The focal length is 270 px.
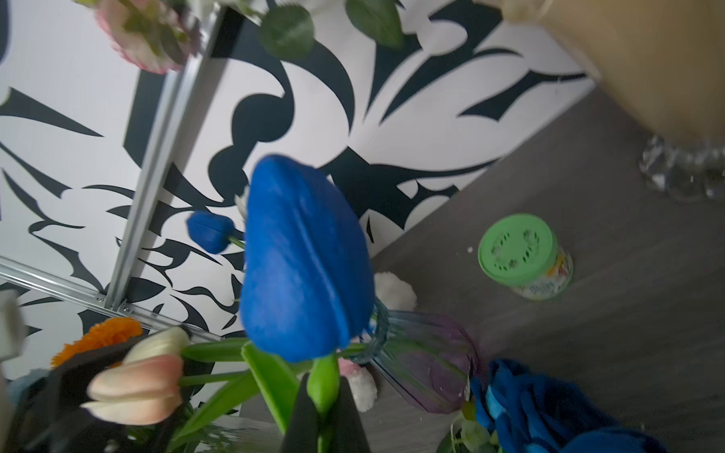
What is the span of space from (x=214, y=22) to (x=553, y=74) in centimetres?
41.4

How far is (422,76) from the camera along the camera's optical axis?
0.370 metres

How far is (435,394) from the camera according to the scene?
9.91 inches

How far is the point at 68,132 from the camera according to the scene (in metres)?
0.387

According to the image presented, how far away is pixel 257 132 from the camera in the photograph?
16.14 inches

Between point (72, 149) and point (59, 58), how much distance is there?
0.139 m

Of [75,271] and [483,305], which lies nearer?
[483,305]

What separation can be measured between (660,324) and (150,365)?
0.353m

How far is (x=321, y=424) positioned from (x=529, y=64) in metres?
0.436

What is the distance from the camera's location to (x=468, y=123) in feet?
1.337

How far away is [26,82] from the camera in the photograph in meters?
0.340

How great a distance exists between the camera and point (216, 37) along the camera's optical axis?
0.330 m

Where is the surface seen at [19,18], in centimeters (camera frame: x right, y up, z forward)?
(-41.8, 23.7, 29.9)

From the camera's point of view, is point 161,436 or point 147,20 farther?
point 147,20

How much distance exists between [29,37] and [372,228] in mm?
537

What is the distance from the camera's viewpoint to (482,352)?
0.988 ft

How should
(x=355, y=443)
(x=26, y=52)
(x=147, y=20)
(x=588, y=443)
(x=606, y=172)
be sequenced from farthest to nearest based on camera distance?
1. (x=26, y=52)
2. (x=606, y=172)
3. (x=147, y=20)
4. (x=588, y=443)
5. (x=355, y=443)

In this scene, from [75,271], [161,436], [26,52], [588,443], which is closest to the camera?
[588,443]

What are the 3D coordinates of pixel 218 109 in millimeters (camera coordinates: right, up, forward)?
(-213, 160, 385)

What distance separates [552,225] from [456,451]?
9.18 inches

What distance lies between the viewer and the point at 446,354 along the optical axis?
255 millimetres

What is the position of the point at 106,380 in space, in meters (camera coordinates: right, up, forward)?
(-0.145, -0.081, 0.139)

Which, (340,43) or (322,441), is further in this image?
(340,43)
